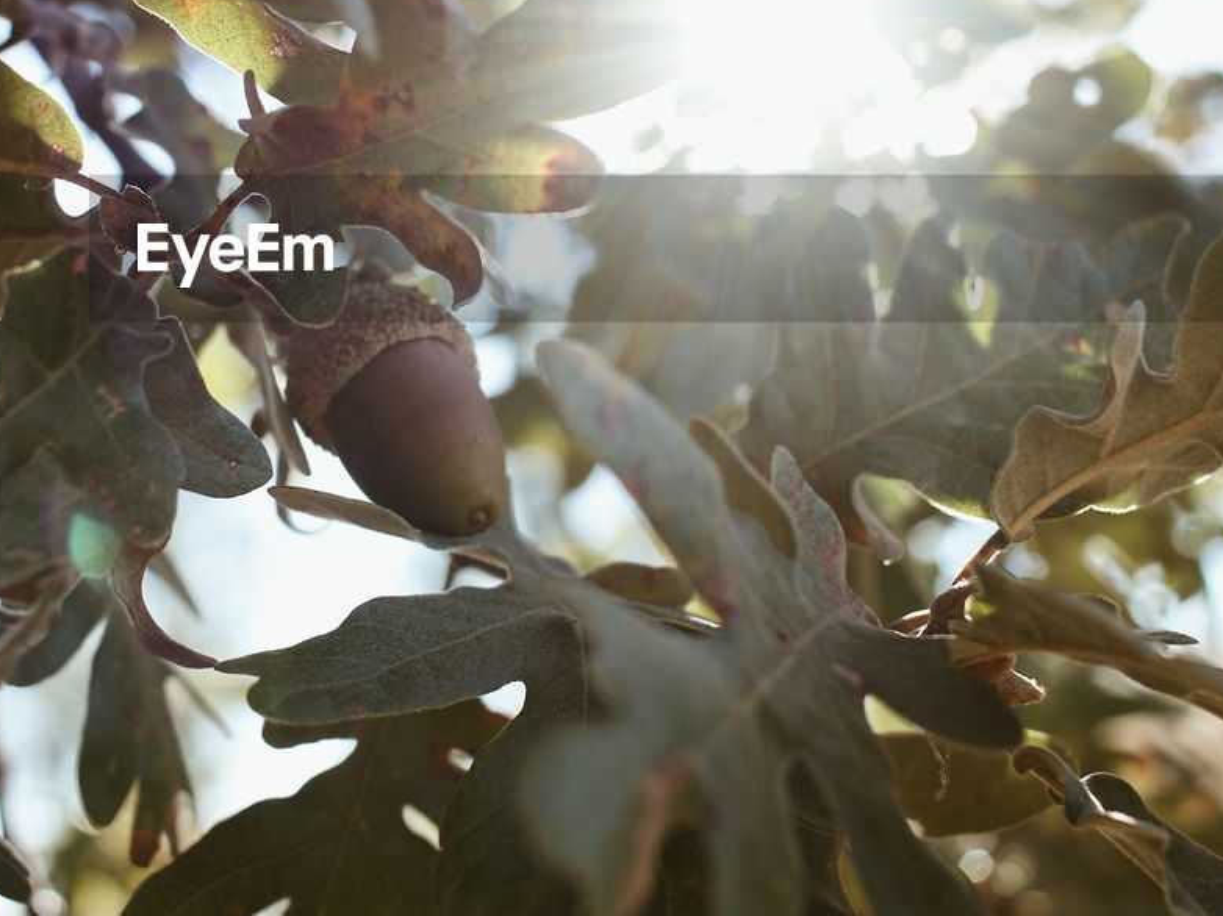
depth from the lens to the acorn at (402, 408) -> 203 millimetres
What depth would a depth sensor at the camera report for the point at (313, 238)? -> 199 millimetres
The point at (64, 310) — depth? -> 197 millimetres
